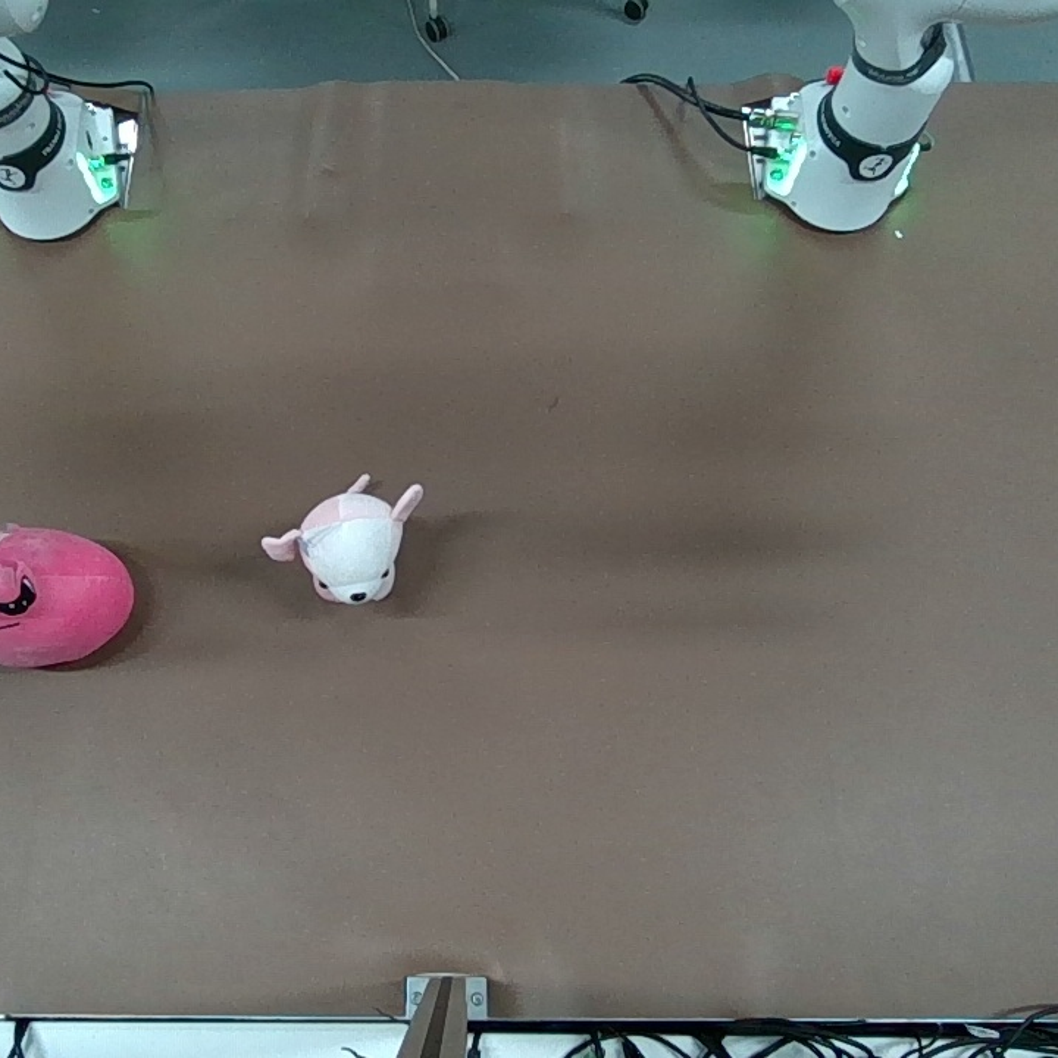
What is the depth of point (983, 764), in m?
1.03
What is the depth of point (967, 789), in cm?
102.6
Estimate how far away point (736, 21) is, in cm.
247.8
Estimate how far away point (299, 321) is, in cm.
123.8
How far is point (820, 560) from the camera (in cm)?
111.9
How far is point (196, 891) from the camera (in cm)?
100.2
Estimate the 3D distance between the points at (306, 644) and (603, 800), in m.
0.37
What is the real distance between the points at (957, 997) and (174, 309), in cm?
117.1
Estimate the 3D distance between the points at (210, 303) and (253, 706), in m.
0.53
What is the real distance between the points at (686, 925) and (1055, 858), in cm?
39.0
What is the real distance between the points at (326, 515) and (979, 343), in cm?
86.0
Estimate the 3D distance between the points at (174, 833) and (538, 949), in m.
0.40
